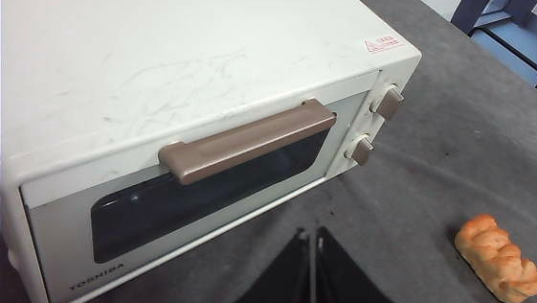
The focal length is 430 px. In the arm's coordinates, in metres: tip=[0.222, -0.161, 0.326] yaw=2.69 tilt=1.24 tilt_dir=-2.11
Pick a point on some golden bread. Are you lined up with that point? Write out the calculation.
Golden bread: pixel (497, 258)
Spot straight below the gripper: below the picture
Error right in the picture ≈ 0.287 m
Error up in the picture ≈ 0.218 m
Picture right, in the arm's axes = (cos(yaw), sin(yaw)) = (cos(2.69), sin(2.69)) = (-0.900, 0.436)
Picture up, in the arm's axes = (-sin(yaw), cos(yaw)) = (-0.436, -0.900)
Move = error right × picture right + error up × picture up = 0.287 × (-0.900, 0.436) + 0.218 × (-0.436, -0.900) = (-0.353, -0.071) m
New position = tip + move = (0.222, -0.161) + (-0.353, -0.071) = (-0.131, -0.232) m
Distance to move = √((-0.353)² + (-0.071)²) = 0.360 m
Lined up (within 0.02 m)? 0.360 ≥ 0.02, so no
